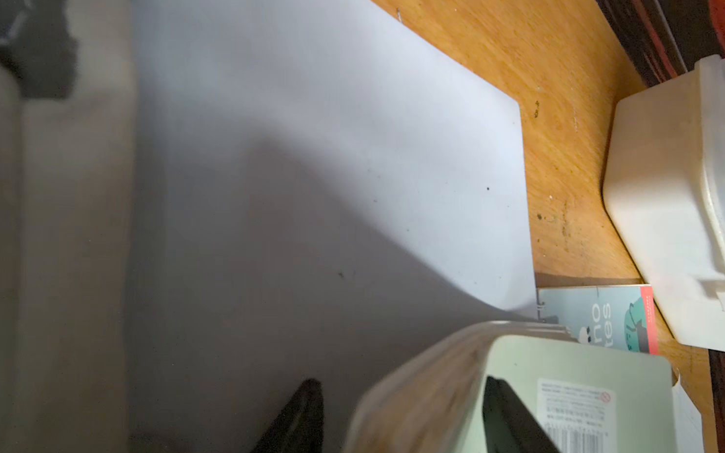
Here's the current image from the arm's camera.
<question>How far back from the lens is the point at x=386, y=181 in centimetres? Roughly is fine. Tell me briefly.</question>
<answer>Looks like 12 centimeters.</answer>
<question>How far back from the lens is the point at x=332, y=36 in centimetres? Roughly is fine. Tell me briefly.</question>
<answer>Looks like 12 centimeters.</answer>
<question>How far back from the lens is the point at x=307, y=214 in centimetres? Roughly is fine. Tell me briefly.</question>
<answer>Looks like 10 centimeters.</answer>
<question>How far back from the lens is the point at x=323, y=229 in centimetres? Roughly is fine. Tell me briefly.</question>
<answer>Looks like 11 centimeters.</answer>
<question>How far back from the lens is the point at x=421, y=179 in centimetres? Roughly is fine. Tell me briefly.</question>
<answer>Looks like 13 centimeters.</answer>
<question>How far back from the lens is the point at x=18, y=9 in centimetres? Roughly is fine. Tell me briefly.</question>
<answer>Looks like 7 centimeters.</answer>
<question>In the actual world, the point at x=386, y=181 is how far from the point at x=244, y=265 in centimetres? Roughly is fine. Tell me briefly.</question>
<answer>Best guess: 6 centimeters.</answer>
